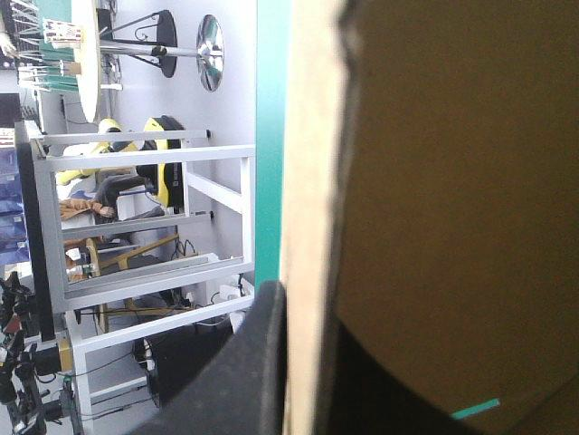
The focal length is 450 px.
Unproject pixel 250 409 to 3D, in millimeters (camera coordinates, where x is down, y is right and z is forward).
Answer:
(30, -5, 64)

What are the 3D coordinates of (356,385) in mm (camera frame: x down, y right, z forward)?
(30, 11, 70)

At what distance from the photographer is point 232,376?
0.244ft

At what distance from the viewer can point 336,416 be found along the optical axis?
61 millimetres

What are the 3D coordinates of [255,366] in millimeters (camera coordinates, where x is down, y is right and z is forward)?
(29, -5, 77)

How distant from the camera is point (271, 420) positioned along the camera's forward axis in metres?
0.06

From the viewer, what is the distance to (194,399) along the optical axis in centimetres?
6.8

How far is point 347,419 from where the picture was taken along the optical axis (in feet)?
0.20

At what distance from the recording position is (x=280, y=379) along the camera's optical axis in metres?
0.08

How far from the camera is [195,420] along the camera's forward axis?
0.06 metres

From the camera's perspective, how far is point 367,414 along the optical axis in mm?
62

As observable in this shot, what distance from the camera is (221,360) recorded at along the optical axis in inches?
3.16
